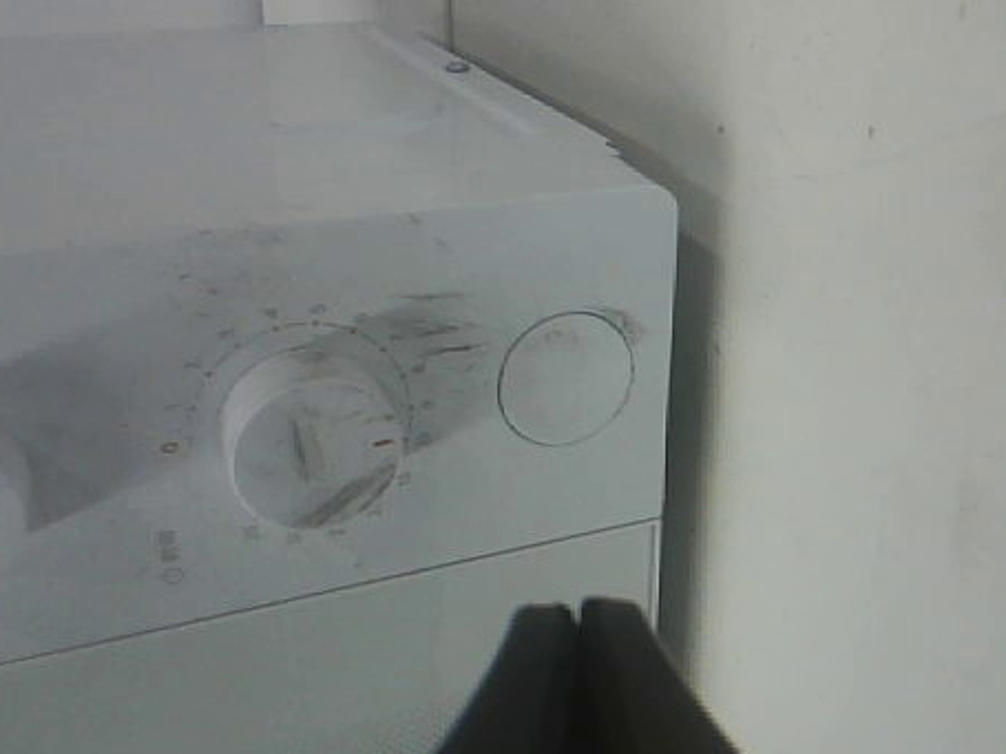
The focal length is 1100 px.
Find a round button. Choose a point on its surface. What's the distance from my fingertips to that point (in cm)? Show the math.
Where the fingertips would meet: pixel (572, 684), depth ≈ 12.0 cm
Round button: pixel (567, 372), depth ≈ 26.7 cm
Ahead = object depth - fingertip depth = 26.7 - 12.0 = 14.7 cm
Right of the fingertips ≈ -0.1 cm
Down from the fingertips ≈ -3.7 cm
Total distance = sqrt(ahead^2 + right^2 + down^2) = sqrt(14.7^2 + (-0.1)^2 + (-3.7)^2) = 15.2 cm
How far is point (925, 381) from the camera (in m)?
0.213
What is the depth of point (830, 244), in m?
0.235
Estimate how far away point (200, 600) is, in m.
0.255
